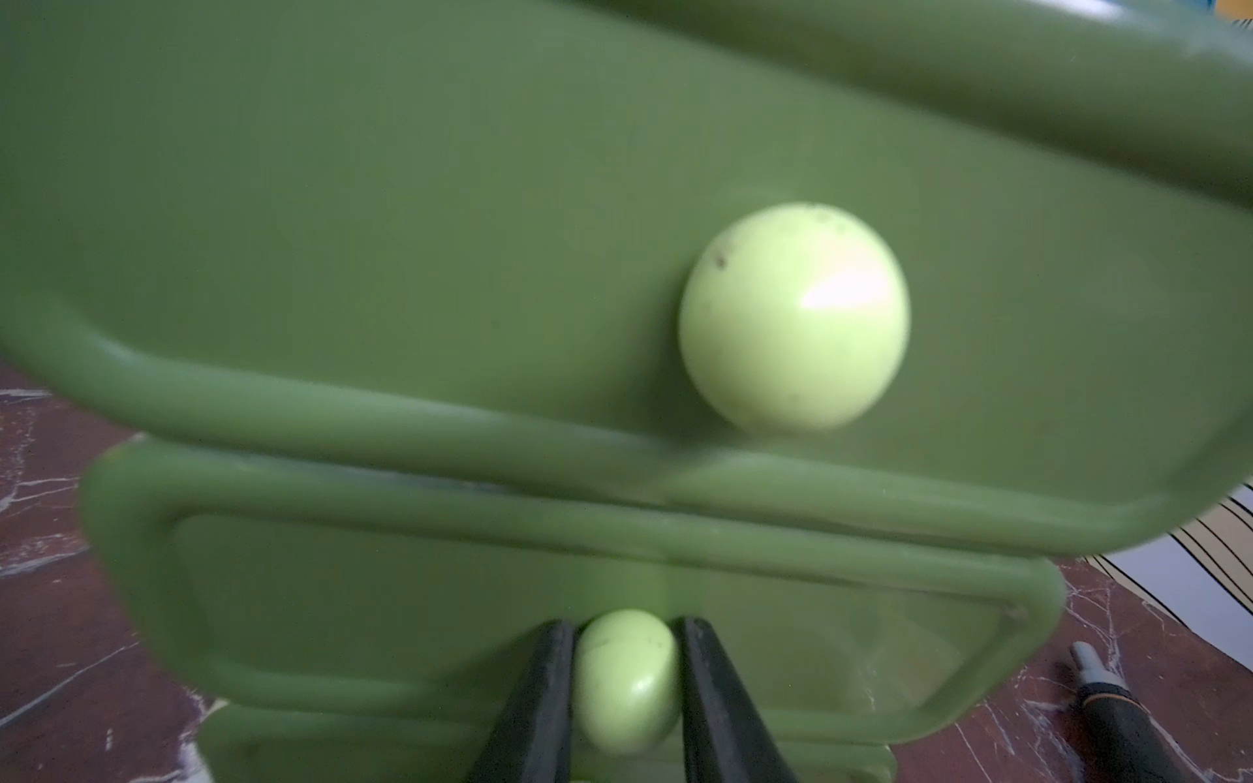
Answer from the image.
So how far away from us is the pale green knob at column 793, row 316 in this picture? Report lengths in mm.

The pale green knob at column 793, row 316 sits about 50 millimetres away.

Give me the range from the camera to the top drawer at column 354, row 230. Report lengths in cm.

It's about 5.7 centimetres away.

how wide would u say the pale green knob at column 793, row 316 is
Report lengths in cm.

It's about 2.8 centimetres across.

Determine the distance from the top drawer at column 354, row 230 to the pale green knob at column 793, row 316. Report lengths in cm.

5.6 centimetres

